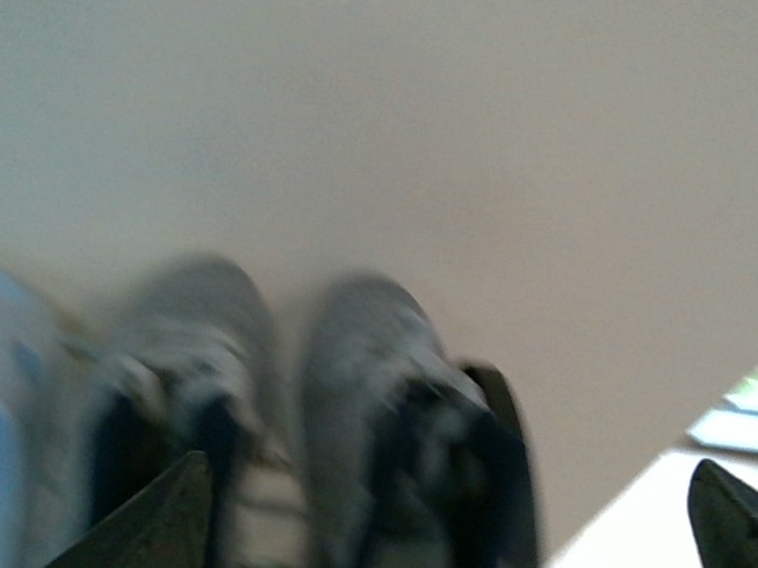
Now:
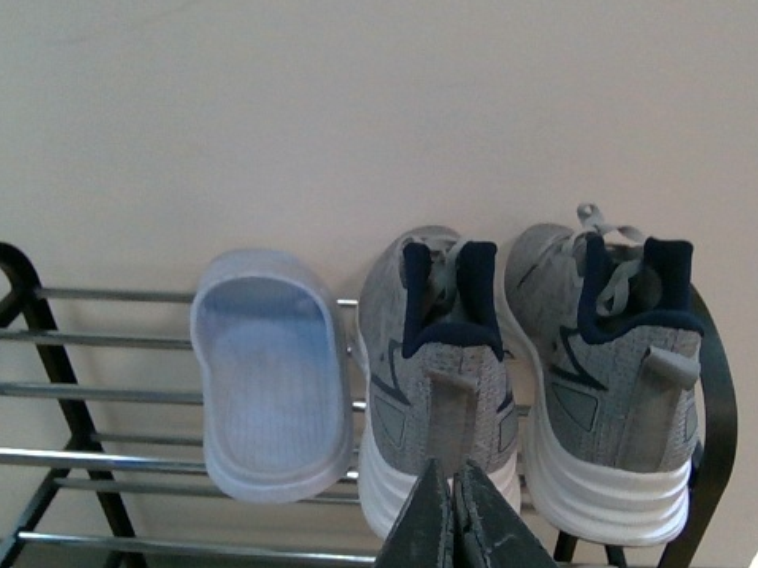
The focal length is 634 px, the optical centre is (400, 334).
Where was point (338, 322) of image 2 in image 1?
[44, 410]
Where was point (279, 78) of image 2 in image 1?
out of view
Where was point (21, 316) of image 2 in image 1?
out of view
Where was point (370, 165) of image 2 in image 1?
[129, 157]
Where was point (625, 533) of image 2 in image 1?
out of view
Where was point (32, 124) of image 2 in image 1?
out of view
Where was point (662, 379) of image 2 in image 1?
out of view
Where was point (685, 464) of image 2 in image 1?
out of view
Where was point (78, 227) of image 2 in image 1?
out of view
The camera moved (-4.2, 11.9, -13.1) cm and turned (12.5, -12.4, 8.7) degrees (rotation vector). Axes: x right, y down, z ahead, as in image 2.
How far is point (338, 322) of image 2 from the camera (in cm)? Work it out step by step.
In image 1: (44, 410)
Lens distortion: small
Without the rotation = (44, 410) rotated by (-12.5, 12.4, -8.7) degrees = (217, 585)
Shift in y = 585 − 322 = 263 px
Pixels from centre = 585 − 334 = 251 px
Depth = (focal length × move down − pixels from centre × move ahead) ÷ shift = (634 × 11.9 − 251 × (-13.1)) ÷ 263 = (7544.6 − (-3288.1)) ÷ 263 = 10832.7 ÷ 263 = 41.2 cm
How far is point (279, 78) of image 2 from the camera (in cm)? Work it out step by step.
In image 1: out of view, so can't triangulate
Depth ≈ 41.3 cm
